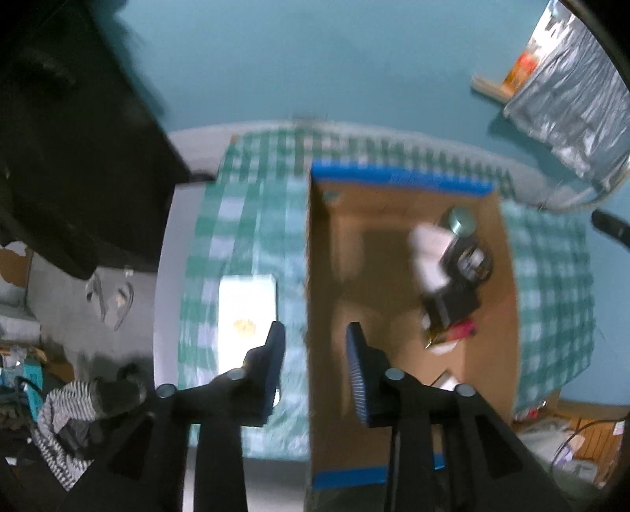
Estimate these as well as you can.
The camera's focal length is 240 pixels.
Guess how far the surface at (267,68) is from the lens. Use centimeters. 49.7 centimeters.
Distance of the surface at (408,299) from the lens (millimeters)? 300 millimeters.
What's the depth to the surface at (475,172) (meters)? 0.740 meters.
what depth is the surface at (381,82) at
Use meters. 0.524 meters.
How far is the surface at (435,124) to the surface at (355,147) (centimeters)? 30.5 centimeters.
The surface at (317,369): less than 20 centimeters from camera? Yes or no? No.
